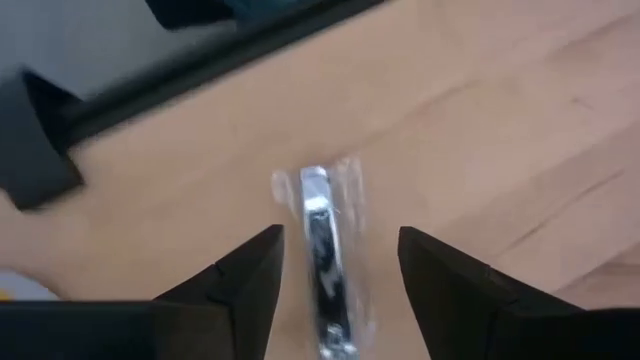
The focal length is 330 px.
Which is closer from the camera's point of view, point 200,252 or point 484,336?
point 484,336

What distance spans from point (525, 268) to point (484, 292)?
93mm

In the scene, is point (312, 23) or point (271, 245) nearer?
point (271, 245)

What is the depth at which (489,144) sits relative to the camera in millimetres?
144

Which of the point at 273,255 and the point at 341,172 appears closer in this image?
the point at 273,255

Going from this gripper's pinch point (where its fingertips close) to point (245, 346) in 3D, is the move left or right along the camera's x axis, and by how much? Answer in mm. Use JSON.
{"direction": "left", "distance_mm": 26}

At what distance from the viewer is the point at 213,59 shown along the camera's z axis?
147 mm

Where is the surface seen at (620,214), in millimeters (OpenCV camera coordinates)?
(132, 14, 140)

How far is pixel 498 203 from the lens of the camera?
140 mm

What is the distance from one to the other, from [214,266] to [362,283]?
0.077 m

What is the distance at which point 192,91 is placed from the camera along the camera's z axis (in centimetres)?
14.5

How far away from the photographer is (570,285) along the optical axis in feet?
0.446

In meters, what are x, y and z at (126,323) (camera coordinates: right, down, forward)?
(-0.020, 0.015, 0.034)

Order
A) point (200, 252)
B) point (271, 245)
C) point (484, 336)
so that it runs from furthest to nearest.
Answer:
point (200, 252), point (271, 245), point (484, 336)

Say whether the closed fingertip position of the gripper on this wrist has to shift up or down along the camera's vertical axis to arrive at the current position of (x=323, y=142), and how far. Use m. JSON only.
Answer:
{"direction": "up", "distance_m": 0.036}

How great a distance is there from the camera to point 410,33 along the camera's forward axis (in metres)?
0.150

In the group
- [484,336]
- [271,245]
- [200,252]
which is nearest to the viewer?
[484,336]

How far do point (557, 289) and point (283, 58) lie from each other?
15.5 centimetres

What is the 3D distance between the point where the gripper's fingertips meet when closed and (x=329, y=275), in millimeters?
28

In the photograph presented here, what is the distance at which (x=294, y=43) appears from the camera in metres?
0.149

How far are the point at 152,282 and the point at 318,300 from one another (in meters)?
0.069

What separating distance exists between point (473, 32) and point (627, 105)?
7.7 cm

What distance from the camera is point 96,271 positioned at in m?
0.134

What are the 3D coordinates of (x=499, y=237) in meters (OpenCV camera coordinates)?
(0.078, 0.024, 0.138)

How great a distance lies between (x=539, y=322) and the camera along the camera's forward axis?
1.93 inches

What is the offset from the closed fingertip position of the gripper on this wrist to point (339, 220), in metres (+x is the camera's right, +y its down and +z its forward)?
(-0.001, -0.002, 0.029)

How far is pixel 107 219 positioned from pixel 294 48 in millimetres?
111
